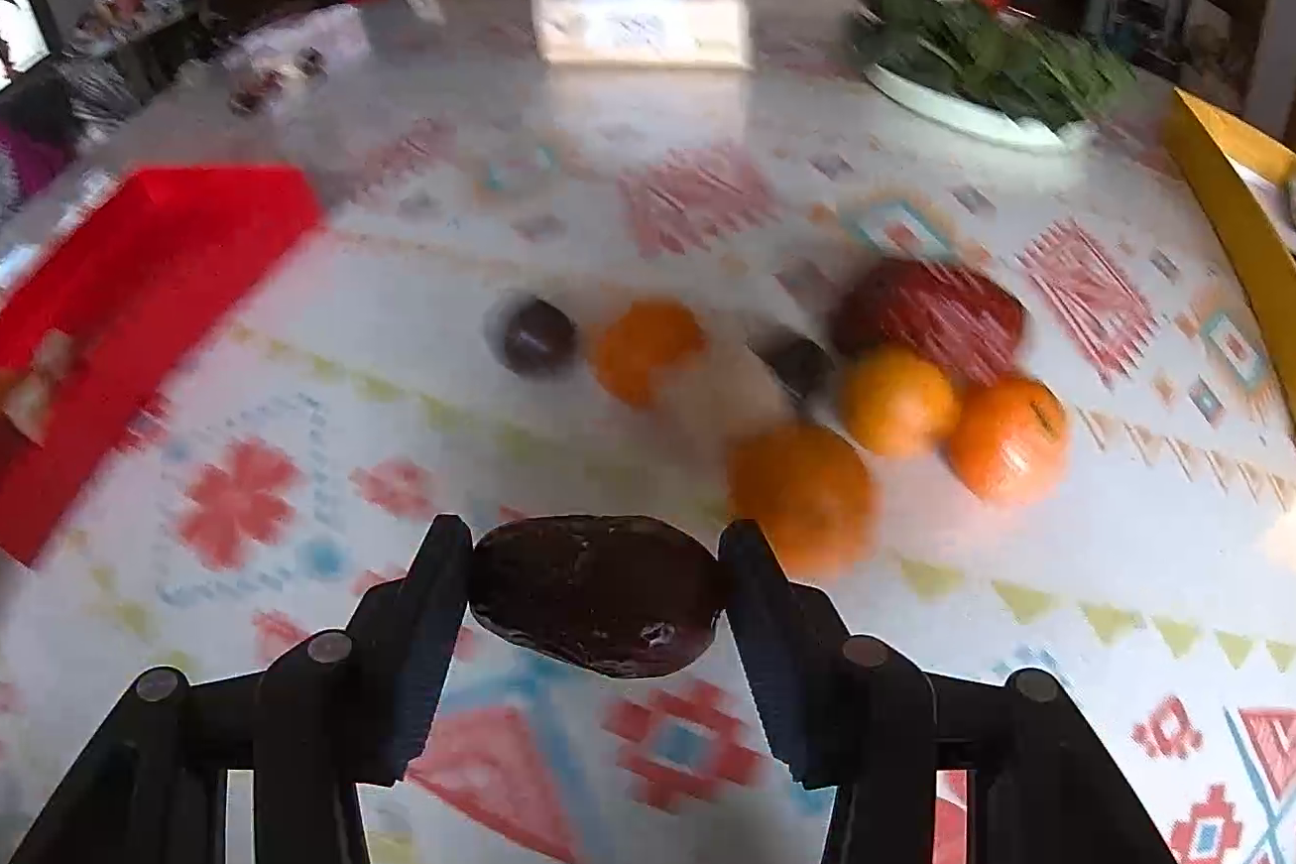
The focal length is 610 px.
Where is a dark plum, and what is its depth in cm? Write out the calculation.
Position in the image: (538, 333)
Endpoints: (539, 299), (539, 375)
Span in pixels = 375 - 299 = 76 px
Real span ~ 2.4 cm
Distance = focal length * real span / span in pixels = 610 * 2.4 / 76 = 19.3 cm
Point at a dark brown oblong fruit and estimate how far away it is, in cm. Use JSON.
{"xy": [596, 597], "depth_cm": 9.5}
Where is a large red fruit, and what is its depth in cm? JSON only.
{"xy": [933, 318], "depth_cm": 12.7}
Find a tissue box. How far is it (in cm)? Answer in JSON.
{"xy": [641, 21], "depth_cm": 34.3}
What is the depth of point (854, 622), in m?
0.133
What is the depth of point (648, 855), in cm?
10.3
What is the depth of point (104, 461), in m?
0.203
